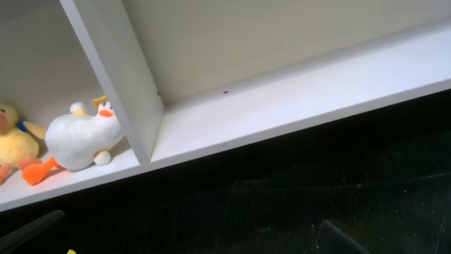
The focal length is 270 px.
**Which way does the white plush goose slide in the picture if it's pulled toward the plush duckling, right or left?
[a] left
[b] right**
[a]

**To get the white plush goose out of the picture by the shortest sideways route, do I slide it right or left?
[a] left
[b] right**
[a]

**Sliding the plush duckling straight sideways out of the frame, which way is the shorter trip, right or left?
[a] left
[b] right**
[a]

